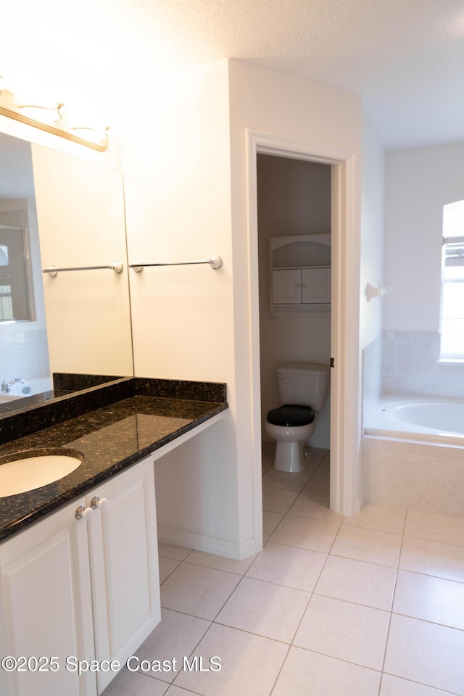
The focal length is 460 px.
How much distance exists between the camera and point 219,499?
2.40m

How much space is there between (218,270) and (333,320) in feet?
2.77

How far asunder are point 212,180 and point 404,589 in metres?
2.09

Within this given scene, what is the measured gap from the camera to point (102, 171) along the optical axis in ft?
7.42

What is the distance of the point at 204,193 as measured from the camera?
7.14 ft

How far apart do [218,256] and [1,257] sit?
918 millimetres

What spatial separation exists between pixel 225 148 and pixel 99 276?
0.86 meters

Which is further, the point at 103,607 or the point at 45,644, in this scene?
the point at 103,607

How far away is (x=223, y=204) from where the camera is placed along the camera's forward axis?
2141 mm

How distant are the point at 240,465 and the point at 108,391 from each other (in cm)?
75

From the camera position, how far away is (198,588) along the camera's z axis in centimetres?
220

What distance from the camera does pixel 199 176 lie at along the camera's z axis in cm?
218

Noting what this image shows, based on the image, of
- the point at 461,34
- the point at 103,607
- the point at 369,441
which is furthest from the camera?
the point at 369,441

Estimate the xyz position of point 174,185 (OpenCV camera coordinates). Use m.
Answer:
(-0.28, -0.79, 2.24)

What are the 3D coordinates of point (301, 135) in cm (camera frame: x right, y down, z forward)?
(35, -106, 232)

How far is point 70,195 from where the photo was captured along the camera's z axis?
2.10m

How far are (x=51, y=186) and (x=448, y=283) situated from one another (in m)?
3.09

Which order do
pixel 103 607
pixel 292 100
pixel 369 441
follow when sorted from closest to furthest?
pixel 103 607 < pixel 292 100 < pixel 369 441

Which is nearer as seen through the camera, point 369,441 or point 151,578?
point 151,578

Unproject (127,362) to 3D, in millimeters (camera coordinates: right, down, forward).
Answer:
(-552, 79, 2463)

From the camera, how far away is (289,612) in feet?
6.60

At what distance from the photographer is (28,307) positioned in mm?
1878
